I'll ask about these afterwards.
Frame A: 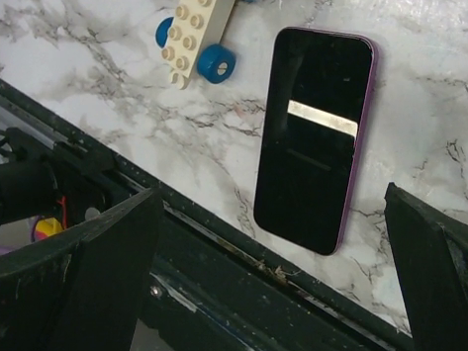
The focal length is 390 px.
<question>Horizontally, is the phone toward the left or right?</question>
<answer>Right.</answer>
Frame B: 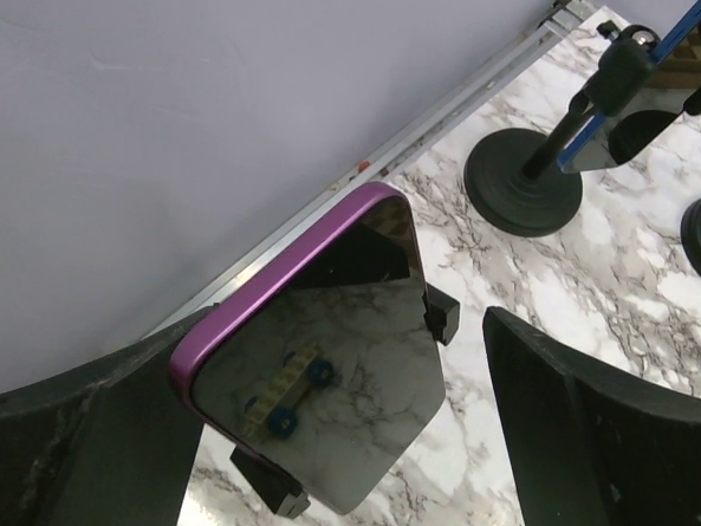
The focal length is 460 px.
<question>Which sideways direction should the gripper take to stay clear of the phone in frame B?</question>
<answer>Left.</answer>
